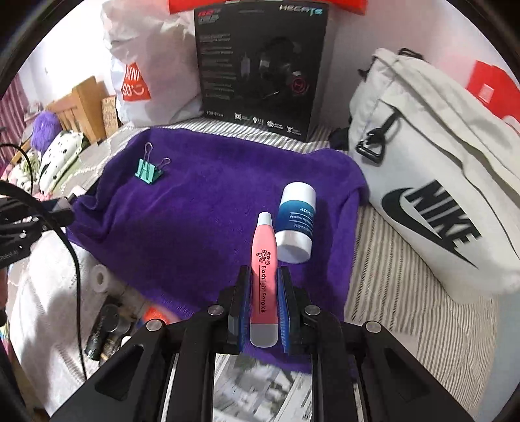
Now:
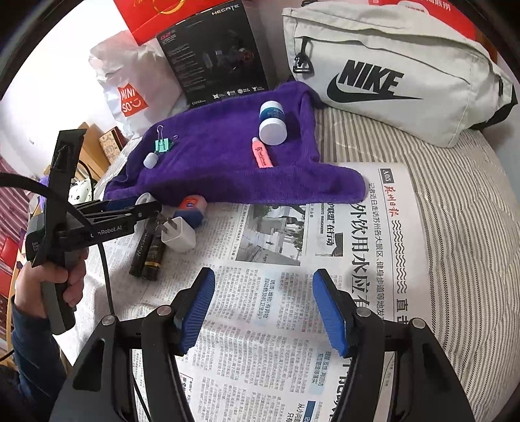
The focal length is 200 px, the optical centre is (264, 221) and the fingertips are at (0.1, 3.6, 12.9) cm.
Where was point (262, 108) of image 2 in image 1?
[288, 193]
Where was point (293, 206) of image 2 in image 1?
[284, 370]
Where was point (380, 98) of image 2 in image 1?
[438, 243]
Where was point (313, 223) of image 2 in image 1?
[297, 396]
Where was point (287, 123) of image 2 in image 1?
[315, 234]
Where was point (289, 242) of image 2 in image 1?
[265, 407]
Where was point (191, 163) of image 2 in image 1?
[173, 228]
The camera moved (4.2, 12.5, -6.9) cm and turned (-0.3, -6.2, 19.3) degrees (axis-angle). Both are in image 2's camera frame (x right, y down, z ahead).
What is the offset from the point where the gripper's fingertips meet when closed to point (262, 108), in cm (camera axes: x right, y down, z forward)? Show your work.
In image 1: (288, 193)
Lens distortion: too large to triangulate
Estimated depth ≈ 25.9 cm
Right of the camera ≈ -0.3 cm
Down from the camera ≈ -16.4 cm
From the fingertips = (right, down, depth) − fingertips = (-0.3, -16.4, 25.9) − (0.1, 3.6, 12.9) = (-0.4, -20.0, 13.0) cm
Would closing now pinch that exact spot? no
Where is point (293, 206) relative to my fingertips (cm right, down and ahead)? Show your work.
In image 1: (284, 370)
Lens distortion: too large to triangulate
Estimated depth ≈ 19.9 cm
Right of the camera = (x − centre x) × depth / focal length = (293 − 264) × 19.9 / 200 = 2.9 cm
Down from the camera = (y − centre y) × depth / focal length = (206 − 221) × 19.9 / 200 = -1.5 cm
From the fingertips = (right, down, depth) − fingertips = (2.9, -1.5, 19.9) − (0.1, 3.6, 12.9) = (2.8, -5.1, 7.0) cm
Would closing now pinch that exact spot? no
